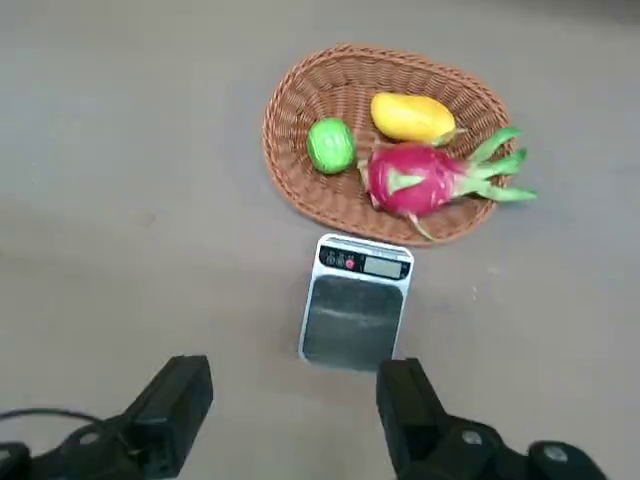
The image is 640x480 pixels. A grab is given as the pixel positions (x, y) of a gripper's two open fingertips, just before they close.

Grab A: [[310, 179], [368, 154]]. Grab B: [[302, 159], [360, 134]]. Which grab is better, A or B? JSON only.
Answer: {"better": "B", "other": "slips"}

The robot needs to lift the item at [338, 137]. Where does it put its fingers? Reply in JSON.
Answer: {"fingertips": [[301, 151], [361, 143]]}

